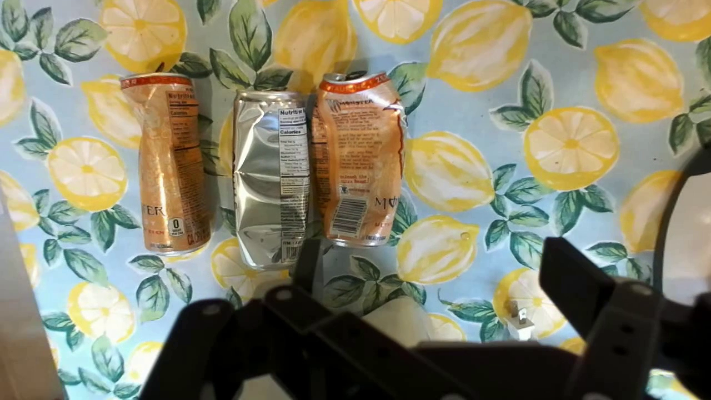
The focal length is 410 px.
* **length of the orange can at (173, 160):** 15.2 centimetres
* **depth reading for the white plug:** 39.1 centimetres
